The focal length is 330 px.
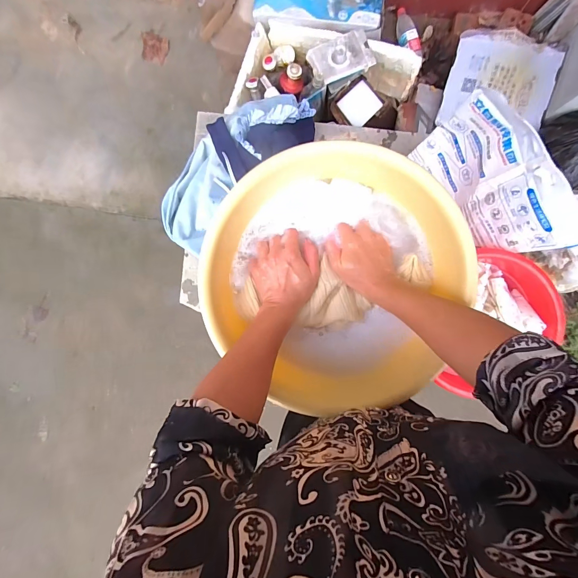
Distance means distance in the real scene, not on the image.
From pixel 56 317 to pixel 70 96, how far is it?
1.036 m

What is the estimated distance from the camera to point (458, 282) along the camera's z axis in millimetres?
455

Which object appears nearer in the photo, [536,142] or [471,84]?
[536,142]

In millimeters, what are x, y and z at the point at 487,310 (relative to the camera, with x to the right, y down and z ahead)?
(461, 50, 757)

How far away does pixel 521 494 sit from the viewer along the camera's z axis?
0.207 meters

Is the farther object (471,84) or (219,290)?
(471,84)

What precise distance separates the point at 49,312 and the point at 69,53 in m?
1.216

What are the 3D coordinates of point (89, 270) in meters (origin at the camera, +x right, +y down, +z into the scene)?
(-0.887, -0.081, 1.449)

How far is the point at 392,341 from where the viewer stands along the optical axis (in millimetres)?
530

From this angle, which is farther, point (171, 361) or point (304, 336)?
point (171, 361)

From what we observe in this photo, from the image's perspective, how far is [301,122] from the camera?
35.44 inches

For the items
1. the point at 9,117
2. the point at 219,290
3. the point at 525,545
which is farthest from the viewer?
the point at 9,117

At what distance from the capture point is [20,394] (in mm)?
1404

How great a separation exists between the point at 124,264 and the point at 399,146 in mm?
1197

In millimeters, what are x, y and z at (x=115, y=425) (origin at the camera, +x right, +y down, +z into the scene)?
(-762, 599, 1432)

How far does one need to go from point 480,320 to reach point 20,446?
5.936ft

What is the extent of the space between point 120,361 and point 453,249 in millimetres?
1430

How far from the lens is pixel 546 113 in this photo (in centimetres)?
124.9

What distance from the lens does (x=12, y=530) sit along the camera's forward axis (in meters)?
1.406

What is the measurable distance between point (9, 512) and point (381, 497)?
1.881 metres

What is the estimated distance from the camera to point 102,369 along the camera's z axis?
4.689 ft

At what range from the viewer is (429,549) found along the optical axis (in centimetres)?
20.1

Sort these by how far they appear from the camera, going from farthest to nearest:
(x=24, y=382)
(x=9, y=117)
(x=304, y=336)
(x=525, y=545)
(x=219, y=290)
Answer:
(x=9, y=117)
(x=24, y=382)
(x=304, y=336)
(x=219, y=290)
(x=525, y=545)
